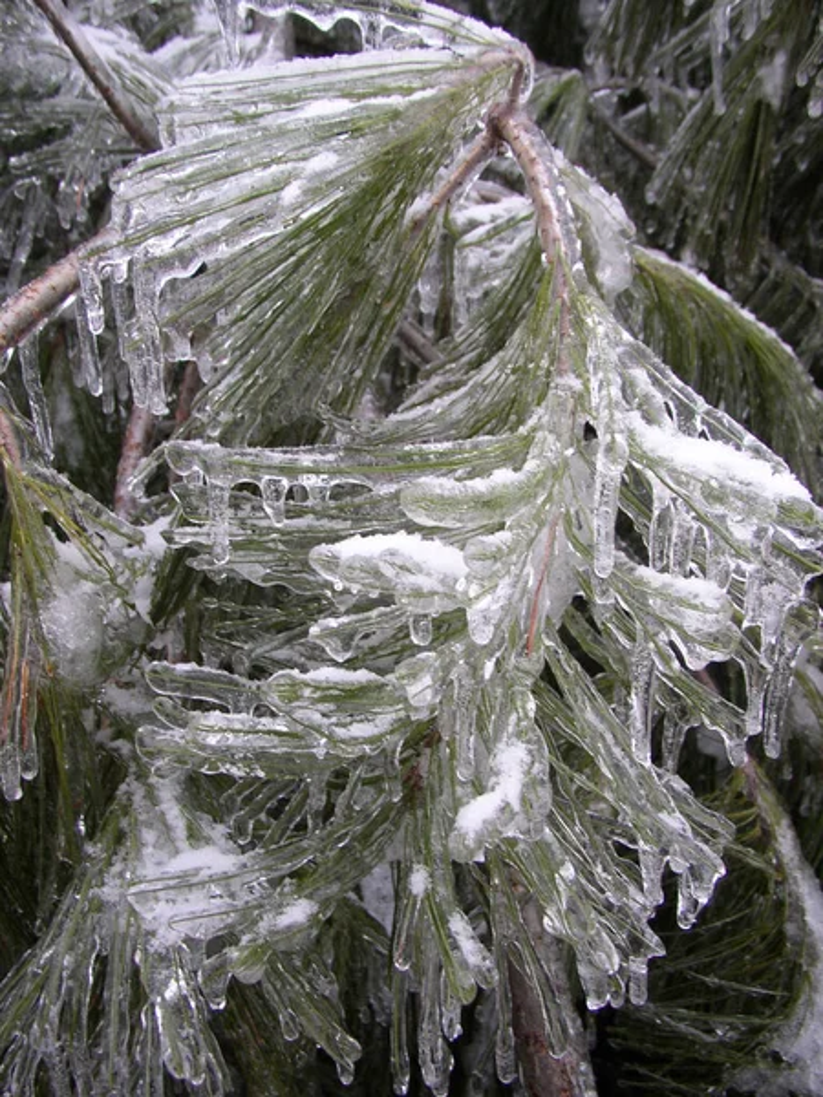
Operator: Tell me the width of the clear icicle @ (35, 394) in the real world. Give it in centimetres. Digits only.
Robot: 0.5
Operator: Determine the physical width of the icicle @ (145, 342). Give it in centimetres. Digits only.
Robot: 0.8
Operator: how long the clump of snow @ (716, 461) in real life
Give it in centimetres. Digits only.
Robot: 4.0
